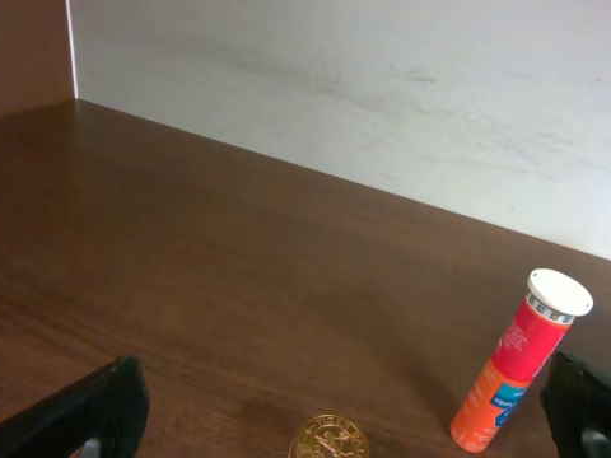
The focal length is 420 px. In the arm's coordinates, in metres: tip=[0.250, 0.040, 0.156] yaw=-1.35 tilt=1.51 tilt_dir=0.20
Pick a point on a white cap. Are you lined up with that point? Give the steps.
White cap: at (559, 291)
Where the gripper would land, going straight down: below the image
Error right in the image ≈ 0.120 m
Error up in the image ≈ 0.103 m
Image right, in the arm's axes = (cos(yaw), sin(yaw)) = (cos(-1.35), sin(-1.35)) = (0.219, -0.976)
Image up, in the arm's axes = (-sin(yaw), cos(yaw)) = (0.976, 0.219)
Move = error right × image right + error up × image up = 0.120 × (0.219, -0.976) + 0.103 × (0.976, 0.219) = (0.127, -0.095) m
New position = tip + move = (0.250, 0.040) + (0.127, -0.095) = (0.377, -0.055) m
Length of the move = √(0.127² + (-0.095)²) = 0.159 m
Lined up (within 0.02 m)? 0.159 ≥ 0.02, so no
